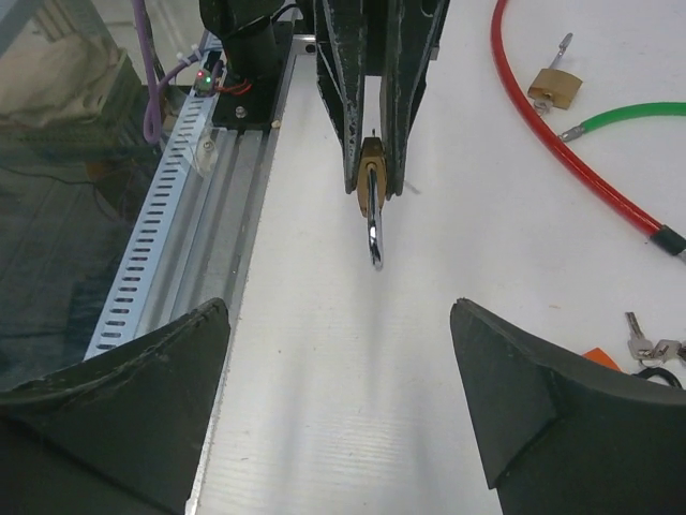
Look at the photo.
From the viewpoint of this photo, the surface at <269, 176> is 17.4 inches away.
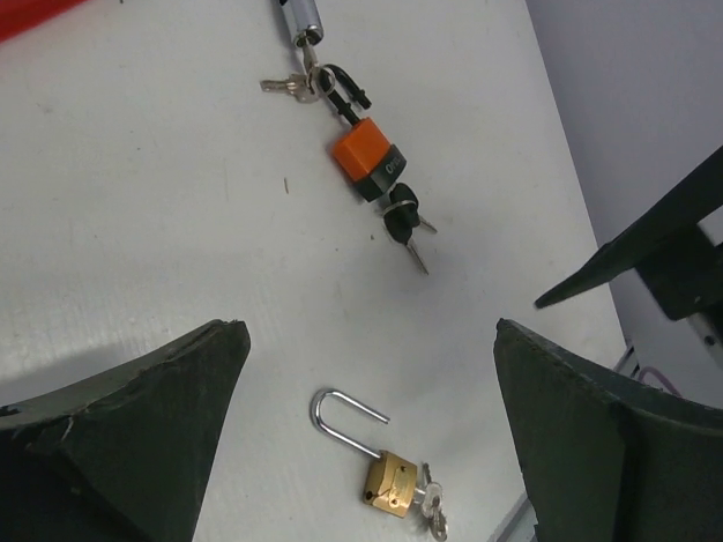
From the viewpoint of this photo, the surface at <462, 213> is 15.7 inches away.
